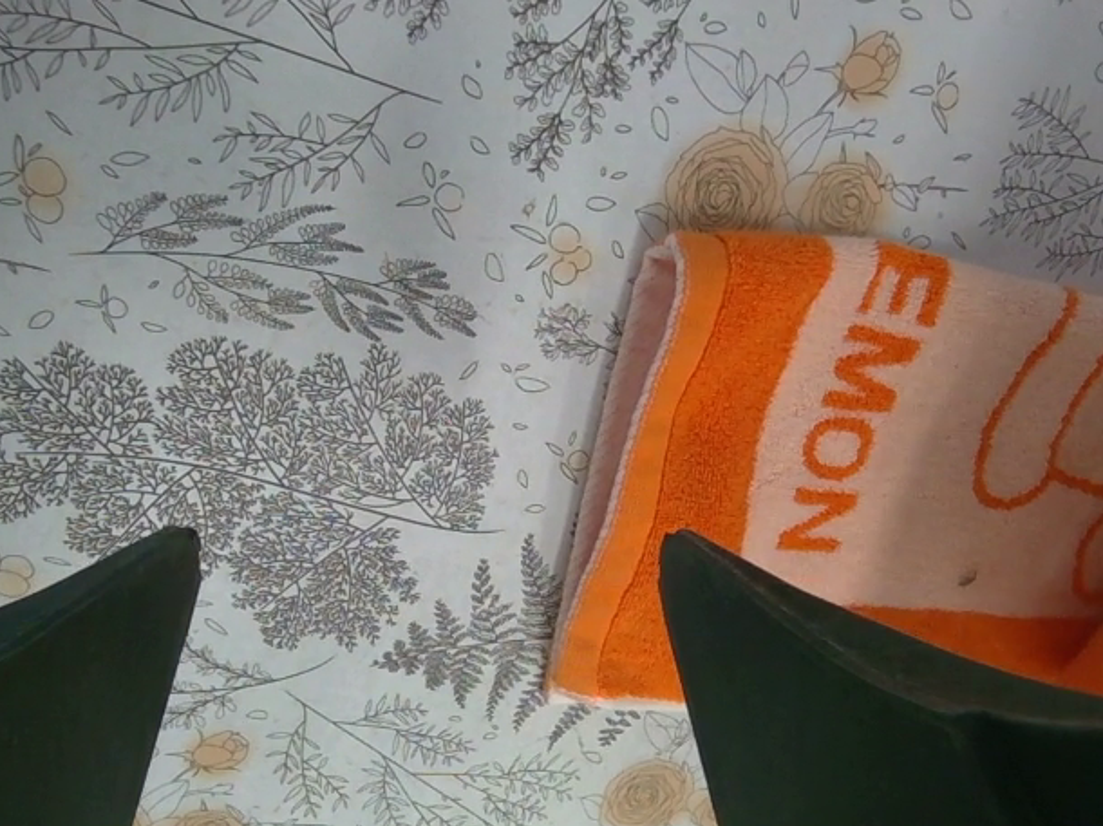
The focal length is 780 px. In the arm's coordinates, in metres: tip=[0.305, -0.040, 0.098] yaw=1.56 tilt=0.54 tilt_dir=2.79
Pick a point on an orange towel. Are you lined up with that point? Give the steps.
Orange towel: pixel (903, 416)
Spot straight below the gripper: (370, 396)
Error right in the picture ≈ 0.179 m
Error up in the picture ≈ -0.013 m
Picture right, in the arm's axes = (cos(yaw), sin(yaw)) = (cos(1.56), sin(1.56)) = (0.011, 1.000)
Picture up, in the arm's axes = (-sin(yaw), cos(yaw)) = (-1.000, 0.011)
Move = error right · picture right + error up · picture up = 0.179 · (0.011, 1.000) + (-0.013) · (-1.000, 0.011) = (0.015, 0.179) m
Goal = tip + move = (0.305, -0.040) + (0.015, 0.179) = (0.320, 0.139) m
Distance to move = √(0.015² + 0.179²) = 0.180 m
Lined up (within 0.02 m)? 0.180 ≥ 0.02, so no
